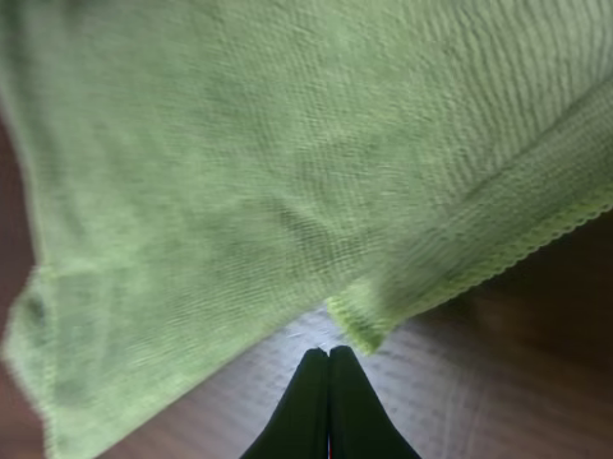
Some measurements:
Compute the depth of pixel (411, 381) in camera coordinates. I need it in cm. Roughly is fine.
Depth: 12 cm.

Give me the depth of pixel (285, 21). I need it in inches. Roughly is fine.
The camera is 5 in from pixel (285, 21).

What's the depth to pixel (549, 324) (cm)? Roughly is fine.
Roughly 10 cm from the viewpoint.

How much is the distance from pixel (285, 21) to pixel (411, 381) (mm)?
Roughly 109 mm.

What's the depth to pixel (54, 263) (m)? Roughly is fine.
Pixel (54, 263) sits about 0.17 m away.

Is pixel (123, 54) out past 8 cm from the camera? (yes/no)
yes

